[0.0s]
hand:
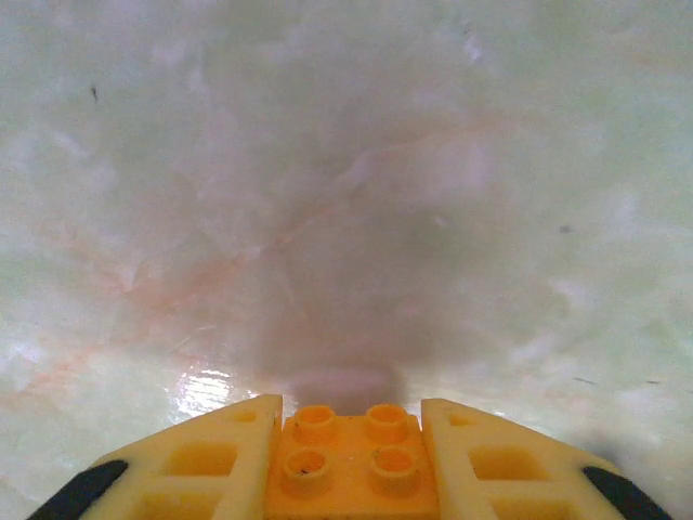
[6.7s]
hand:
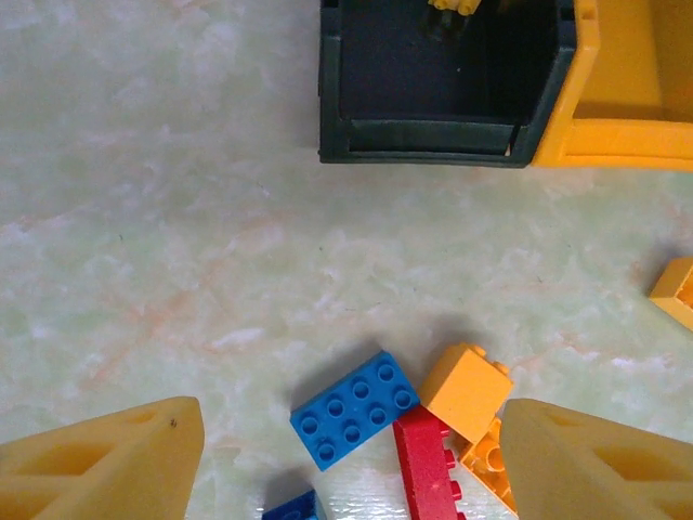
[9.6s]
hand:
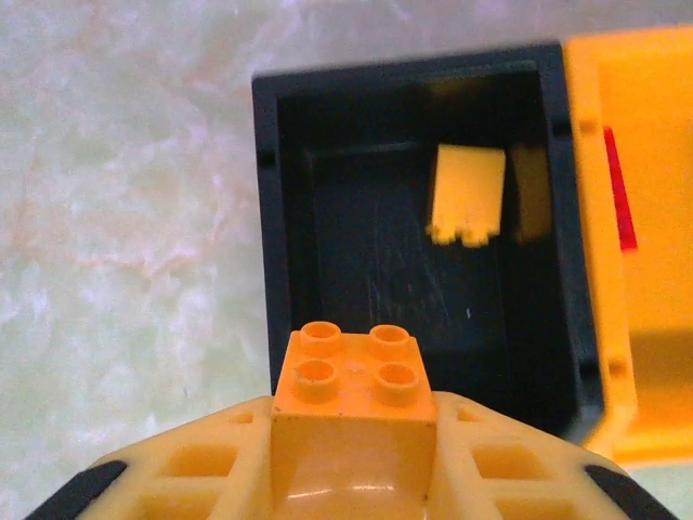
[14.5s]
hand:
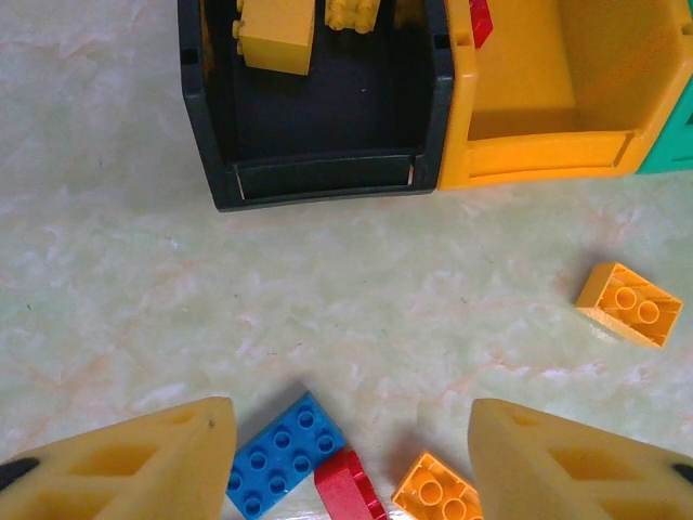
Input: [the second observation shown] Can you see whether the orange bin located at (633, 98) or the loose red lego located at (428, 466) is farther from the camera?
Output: orange bin
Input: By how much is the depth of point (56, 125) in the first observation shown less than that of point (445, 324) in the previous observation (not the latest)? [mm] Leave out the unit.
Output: 130
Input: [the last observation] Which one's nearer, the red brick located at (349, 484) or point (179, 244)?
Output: red brick located at (349, 484)
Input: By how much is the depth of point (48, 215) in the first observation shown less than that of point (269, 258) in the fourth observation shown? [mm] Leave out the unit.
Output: 151
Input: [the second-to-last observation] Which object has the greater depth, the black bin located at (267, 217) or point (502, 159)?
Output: point (502, 159)
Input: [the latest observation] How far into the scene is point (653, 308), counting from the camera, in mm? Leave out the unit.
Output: 250
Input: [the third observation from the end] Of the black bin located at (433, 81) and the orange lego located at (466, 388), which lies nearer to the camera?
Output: orange lego
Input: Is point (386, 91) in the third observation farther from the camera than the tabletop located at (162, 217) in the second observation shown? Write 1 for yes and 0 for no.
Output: 0
